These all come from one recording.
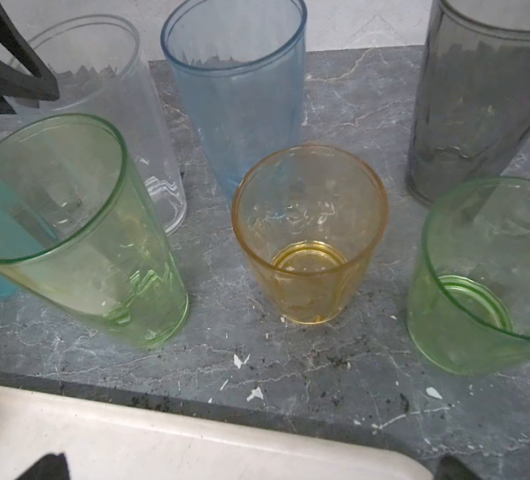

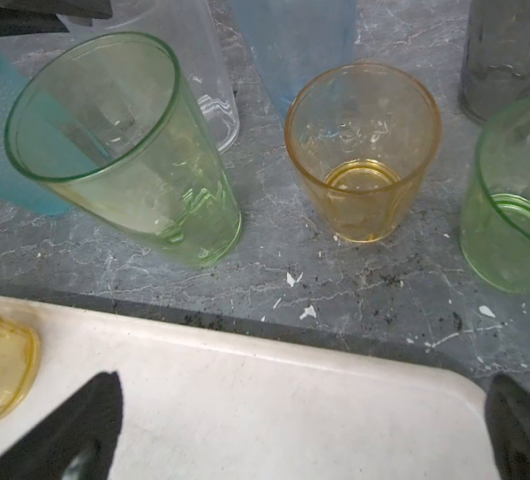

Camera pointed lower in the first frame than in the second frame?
no

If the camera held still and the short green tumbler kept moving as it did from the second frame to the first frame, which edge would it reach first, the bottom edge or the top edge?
the bottom edge

